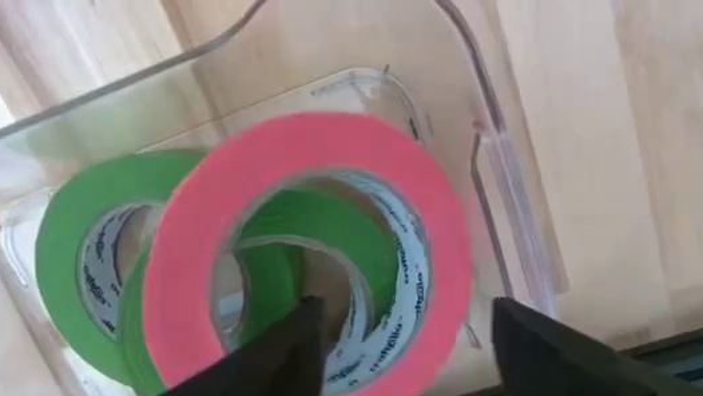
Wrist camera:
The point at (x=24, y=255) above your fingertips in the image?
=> yes
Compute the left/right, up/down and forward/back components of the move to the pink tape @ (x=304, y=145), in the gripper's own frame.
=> 3.3 centimetres left / 3.8 centimetres up / 4.8 centimetres forward
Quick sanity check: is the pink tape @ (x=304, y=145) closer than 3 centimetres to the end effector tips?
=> no
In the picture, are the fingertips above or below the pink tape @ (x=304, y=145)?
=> below
